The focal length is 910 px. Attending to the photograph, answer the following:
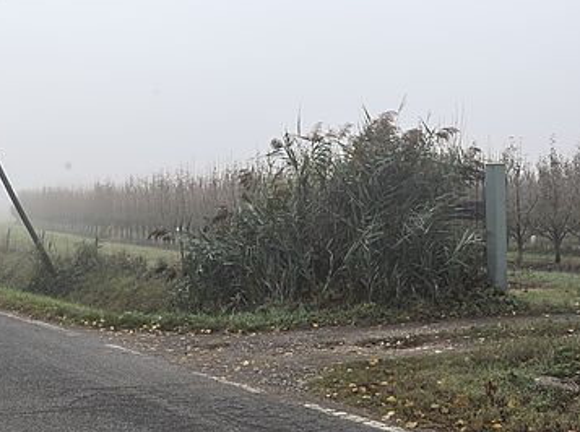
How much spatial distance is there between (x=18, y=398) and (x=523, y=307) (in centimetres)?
796

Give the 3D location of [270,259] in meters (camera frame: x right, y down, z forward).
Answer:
(-0.31, 0.67, 13.92)

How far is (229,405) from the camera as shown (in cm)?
707

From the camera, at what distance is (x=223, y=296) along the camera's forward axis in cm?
1382

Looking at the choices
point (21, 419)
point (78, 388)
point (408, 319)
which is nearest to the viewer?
point (21, 419)

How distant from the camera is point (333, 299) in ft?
43.7

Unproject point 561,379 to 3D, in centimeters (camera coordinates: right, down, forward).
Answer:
(225, 136, 759)

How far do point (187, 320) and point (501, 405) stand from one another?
621 centimetres

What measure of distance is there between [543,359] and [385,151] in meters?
6.56

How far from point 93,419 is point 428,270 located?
7.73 meters

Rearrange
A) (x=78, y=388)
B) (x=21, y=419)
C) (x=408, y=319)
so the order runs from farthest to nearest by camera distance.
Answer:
(x=408, y=319), (x=78, y=388), (x=21, y=419)

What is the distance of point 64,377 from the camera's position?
810 centimetres

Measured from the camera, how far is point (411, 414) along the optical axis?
669cm

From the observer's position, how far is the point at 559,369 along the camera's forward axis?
7830 millimetres

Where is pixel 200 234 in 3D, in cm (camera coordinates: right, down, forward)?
(-143, 30, 1447)

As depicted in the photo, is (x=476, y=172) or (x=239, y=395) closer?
(x=239, y=395)

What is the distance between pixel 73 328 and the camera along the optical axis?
12077mm

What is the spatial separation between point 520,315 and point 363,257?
2.39 metres

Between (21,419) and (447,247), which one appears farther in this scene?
(447,247)

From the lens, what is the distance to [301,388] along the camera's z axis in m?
7.82

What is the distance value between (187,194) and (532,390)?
25438 millimetres

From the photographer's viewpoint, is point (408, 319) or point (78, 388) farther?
point (408, 319)

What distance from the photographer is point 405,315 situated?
12.3 metres
